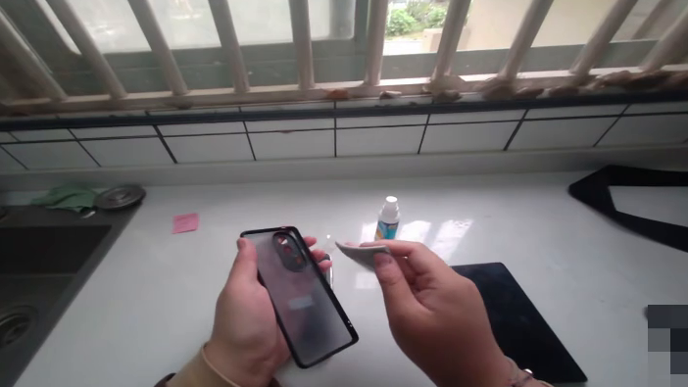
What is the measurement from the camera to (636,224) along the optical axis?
533mm

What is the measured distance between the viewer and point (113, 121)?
472 millimetres

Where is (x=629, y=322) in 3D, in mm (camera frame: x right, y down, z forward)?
(313, 190, 401)

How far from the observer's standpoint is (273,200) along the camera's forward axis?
0.619 metres

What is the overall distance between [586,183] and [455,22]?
16.02 inches

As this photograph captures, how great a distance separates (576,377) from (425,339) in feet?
0.671

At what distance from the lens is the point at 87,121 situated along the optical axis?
0.467 m

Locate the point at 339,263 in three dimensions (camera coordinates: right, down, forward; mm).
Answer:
(-9, 128, 440)

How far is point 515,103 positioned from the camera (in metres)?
0.515

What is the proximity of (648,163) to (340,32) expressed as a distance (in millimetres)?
624

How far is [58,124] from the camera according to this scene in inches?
18.34

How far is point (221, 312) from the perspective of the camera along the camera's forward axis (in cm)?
25.9

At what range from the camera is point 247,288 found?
26.2 centimetres

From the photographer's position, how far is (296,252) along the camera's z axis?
1.160 feet

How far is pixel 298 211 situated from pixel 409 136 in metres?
0.280

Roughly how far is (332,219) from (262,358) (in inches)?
15.12

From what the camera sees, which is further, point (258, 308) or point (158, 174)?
point (158, 174)

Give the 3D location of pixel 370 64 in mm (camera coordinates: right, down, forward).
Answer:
(37, -251, 460)

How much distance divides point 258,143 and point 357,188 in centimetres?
21.4
